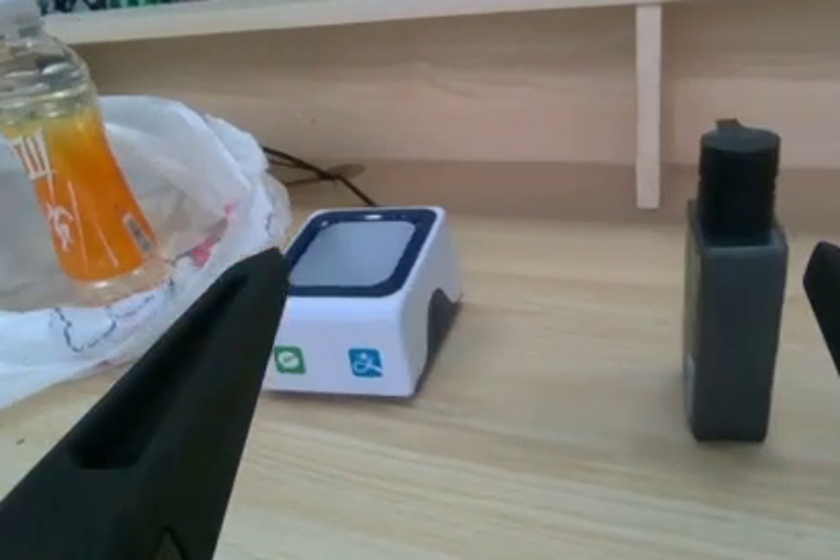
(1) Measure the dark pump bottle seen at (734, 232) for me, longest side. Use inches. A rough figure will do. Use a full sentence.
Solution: Measured end to end, the dark pump bottle seen at (734, 232) is approximately 6 in.
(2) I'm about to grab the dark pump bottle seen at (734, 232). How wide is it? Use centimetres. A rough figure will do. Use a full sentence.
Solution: The dark pump bottle seen at (734, 232) is approximately 4 cm in width.
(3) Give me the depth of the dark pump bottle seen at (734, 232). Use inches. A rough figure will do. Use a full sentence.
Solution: From the viewpoint of this photo, the dark pump bottle seen at (734, 232) is 11 in away.
